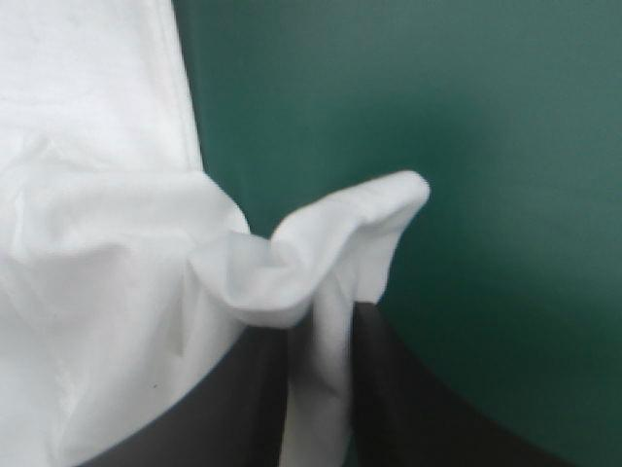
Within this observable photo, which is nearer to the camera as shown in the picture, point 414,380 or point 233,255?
point 414,380

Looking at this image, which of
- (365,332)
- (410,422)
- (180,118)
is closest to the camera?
(410,422)

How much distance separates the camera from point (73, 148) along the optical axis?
0.145m

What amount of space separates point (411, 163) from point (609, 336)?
6.1 centimetres

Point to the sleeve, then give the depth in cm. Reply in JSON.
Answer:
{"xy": [340, 233], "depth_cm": 10.9}

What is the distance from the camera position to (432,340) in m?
0.124

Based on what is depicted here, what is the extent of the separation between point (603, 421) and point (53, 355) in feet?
0.511

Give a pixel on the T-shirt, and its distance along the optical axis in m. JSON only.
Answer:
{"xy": [96, 243], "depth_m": 0.142}

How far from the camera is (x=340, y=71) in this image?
0.388 ft

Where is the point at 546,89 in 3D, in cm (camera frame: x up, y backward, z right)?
(2.7, -10.9, 5.3)

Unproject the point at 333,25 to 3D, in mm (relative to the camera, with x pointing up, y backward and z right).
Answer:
(45, -117, 6)

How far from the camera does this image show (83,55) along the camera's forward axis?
0.141 metres

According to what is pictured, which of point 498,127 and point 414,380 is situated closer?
point 414,380

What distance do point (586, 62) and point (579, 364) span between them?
0.070m

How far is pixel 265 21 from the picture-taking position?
0.395 ft

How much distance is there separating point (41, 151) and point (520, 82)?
0.441 ft

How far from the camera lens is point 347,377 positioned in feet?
0.376

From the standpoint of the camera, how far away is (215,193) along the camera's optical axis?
138mm

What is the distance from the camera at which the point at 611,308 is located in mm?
112
